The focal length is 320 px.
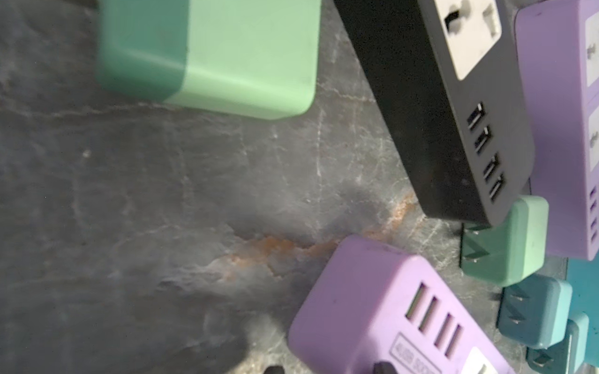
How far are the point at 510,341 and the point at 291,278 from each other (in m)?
0.20

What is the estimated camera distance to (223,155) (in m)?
0.10

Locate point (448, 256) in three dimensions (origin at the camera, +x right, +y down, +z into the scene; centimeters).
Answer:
(8.0, 3.5, 16.3)

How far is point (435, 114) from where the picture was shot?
111 millimetres

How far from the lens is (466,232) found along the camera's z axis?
0.16m

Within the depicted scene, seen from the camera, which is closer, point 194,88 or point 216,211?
point 194,88

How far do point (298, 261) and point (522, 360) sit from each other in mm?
229

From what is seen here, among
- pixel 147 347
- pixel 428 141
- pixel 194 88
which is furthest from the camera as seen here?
pixel 428 141

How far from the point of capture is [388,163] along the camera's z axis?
134 mm

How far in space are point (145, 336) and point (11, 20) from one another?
0.07 m

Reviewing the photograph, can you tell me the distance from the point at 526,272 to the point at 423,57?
4.89 inches

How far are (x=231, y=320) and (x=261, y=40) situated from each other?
77mm

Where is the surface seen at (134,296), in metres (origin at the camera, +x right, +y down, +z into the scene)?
(-0.043, 0.027, 0.086)

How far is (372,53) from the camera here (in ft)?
0.38

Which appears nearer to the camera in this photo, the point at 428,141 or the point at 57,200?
the point at 57,200

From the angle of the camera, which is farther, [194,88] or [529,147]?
[529,147]

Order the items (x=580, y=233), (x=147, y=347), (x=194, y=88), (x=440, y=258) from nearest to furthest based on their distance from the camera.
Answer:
(x=194, y=88), (x=147, y=347), (x=440, y=258), (x=580, y=233)

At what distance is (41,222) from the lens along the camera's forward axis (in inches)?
2.99

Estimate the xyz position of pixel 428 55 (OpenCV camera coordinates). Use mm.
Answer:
(41, -39, 100)

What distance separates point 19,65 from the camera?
0.239 feet

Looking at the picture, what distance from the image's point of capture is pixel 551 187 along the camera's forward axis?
199 mm

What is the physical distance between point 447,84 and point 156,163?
0.300 feet

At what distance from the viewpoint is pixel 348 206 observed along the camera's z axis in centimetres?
12.3
